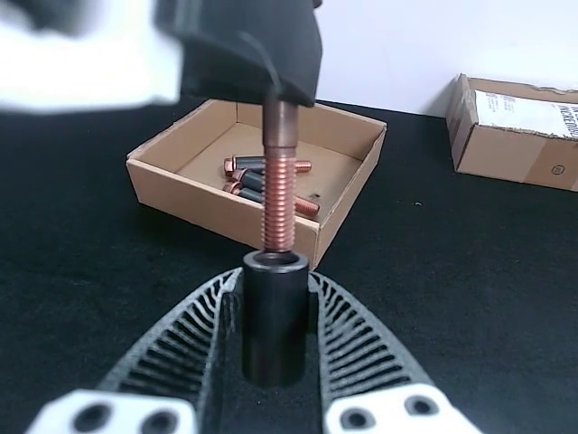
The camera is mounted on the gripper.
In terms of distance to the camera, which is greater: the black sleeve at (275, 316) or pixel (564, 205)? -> pixel (564, 205)
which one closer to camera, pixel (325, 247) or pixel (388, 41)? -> pixel (325, 247)
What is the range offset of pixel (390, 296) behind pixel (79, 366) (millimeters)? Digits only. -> 52
